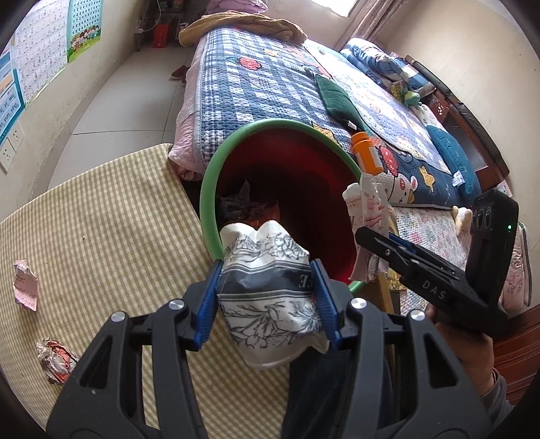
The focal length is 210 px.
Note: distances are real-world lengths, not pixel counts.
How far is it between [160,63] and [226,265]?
1.903m

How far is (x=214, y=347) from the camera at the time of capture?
219 millimetres

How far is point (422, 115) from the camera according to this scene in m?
1.342

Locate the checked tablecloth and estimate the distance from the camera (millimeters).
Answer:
(111, 237), 233 millimeters

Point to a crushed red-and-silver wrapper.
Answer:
(55, 359)

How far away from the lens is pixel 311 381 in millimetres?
197

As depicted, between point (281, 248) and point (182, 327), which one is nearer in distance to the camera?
point (182, 327)

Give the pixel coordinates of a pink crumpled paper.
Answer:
[24,285]

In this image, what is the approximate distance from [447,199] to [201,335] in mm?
1239

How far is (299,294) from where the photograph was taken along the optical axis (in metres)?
0.094

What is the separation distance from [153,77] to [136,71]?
0.725 feet

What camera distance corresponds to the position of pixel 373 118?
2.490ft

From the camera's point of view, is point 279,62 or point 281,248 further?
point 279,62

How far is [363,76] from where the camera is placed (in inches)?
49.23

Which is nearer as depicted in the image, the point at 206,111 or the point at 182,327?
the point at 182,327

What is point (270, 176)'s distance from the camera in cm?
38.5

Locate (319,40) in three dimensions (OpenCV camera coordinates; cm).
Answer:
(65.5, -220.4, 193.6)

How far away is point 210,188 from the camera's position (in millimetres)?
201

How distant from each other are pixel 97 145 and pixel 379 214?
1.161m

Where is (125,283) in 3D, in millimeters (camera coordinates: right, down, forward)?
(-189, 95, 214)
